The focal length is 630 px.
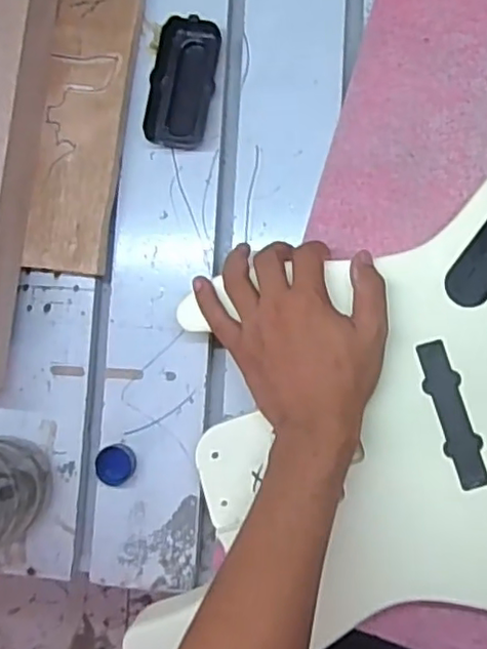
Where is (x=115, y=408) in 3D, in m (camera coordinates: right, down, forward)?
(-0.107, 0.069, 0.551)

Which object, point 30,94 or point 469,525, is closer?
point 469,525

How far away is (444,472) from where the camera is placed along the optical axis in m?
0.456

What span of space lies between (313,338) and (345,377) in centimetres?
3.3

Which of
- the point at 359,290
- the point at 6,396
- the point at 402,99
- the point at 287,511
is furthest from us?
the point at 6,396

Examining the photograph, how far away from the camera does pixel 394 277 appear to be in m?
0.458

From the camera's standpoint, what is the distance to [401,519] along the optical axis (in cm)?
46.1

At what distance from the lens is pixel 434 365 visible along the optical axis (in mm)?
458

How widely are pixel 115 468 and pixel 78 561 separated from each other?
0.287ft

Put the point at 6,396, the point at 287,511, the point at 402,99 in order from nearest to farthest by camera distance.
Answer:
the point at 287,511, the point at 402,99, the point at 6,396

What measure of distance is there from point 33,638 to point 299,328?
1258mm

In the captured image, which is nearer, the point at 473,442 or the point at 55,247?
the point at 473,442

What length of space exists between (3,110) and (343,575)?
432 mm

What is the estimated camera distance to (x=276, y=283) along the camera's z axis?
0.456m

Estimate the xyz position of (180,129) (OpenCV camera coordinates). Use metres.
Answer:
(-0.054, -0.169, 0.535)

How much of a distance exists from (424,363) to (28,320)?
1.099 ft

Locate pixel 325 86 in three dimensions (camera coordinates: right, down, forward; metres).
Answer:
(0.070, -0.203, 0.518)

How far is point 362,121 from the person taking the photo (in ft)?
1.646

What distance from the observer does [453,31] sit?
0.487m

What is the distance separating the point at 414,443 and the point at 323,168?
0.228 m

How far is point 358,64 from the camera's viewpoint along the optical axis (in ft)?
1.646

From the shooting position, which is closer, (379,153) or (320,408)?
(320,408)

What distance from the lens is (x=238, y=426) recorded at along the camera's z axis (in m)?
0.500
